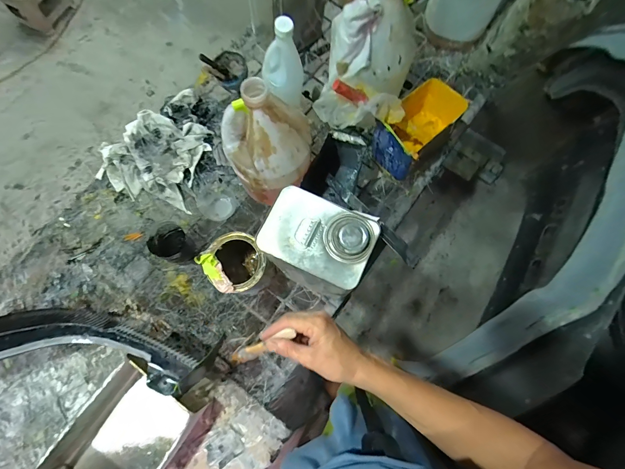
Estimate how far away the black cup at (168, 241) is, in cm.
63.1
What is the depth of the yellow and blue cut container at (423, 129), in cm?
65.6
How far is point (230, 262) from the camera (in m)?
0.531
